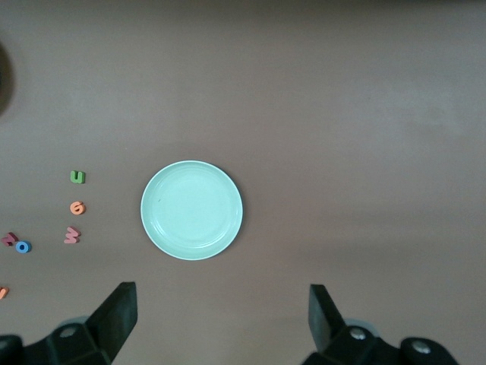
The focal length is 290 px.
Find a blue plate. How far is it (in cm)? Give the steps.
Location: (191, 209)
Edges: (155, 174), (227, 246)
Span in the image = √((227 - 155)² + (246 - 174)²) = 102 px
Real span ≈ 19.8 cm
Distance from the camera = focal length × real span / span in the image = 290 × 19.8 / 102 = 56.3 cm
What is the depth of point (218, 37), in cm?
55.7
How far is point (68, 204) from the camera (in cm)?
59.8
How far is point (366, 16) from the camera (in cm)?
55.3
